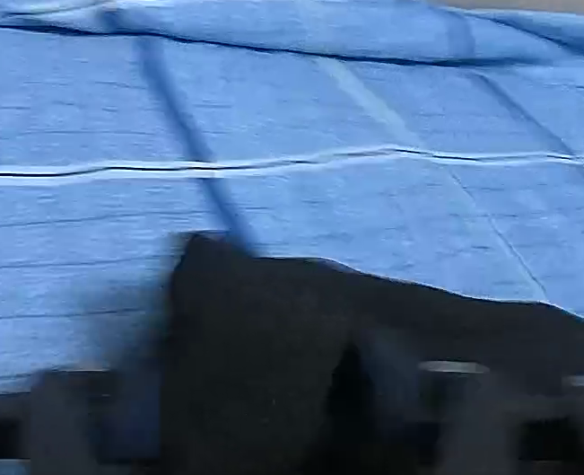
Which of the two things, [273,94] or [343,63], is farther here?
[343,63]

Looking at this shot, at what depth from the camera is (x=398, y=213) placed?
23.2cm

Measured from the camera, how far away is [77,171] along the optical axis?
0.646 feet

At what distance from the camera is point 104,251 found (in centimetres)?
17.8

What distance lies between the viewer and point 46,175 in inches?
7.54

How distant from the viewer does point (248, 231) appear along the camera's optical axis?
0.661ft

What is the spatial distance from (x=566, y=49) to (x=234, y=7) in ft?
0.807

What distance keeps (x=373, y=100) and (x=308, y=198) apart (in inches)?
3.45

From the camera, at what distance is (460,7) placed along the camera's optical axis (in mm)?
400

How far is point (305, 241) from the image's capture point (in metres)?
0.205

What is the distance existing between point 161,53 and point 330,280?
145 millimetres

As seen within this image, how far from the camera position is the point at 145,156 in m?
0.212

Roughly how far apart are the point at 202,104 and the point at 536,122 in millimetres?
183

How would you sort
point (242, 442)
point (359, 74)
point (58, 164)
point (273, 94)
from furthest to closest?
point (359, 74) → point (273, 94) → point (58, 164) → point (242, 442)

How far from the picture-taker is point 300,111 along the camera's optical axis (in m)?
0.262

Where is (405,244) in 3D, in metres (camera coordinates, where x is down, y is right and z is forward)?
(0.003, 0.038, 0.220)

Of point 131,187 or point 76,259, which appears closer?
point 76,259

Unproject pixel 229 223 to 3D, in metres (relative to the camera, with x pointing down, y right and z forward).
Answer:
(-0.004, -0.019, 0.202)

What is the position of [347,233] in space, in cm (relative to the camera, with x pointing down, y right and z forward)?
(-0.1, 1.8, 21.5)

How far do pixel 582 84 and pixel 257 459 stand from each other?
0.362m

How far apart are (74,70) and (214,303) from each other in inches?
5.11

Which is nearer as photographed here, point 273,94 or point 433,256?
point 433,256

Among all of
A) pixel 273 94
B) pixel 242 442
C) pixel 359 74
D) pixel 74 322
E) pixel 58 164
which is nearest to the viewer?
pixel 242 442
